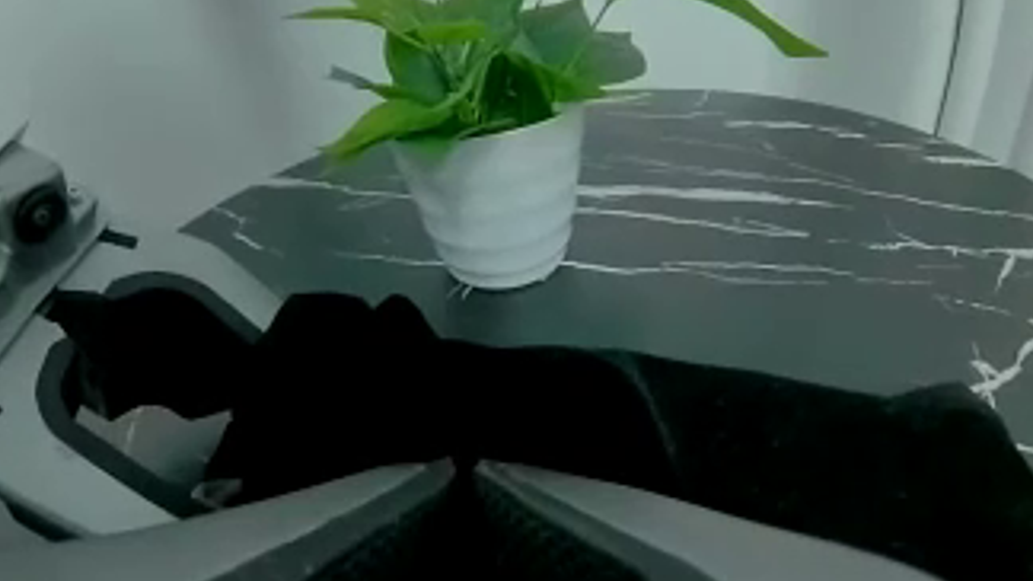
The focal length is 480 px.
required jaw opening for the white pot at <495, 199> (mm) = 79
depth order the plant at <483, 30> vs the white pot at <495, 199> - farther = white pot
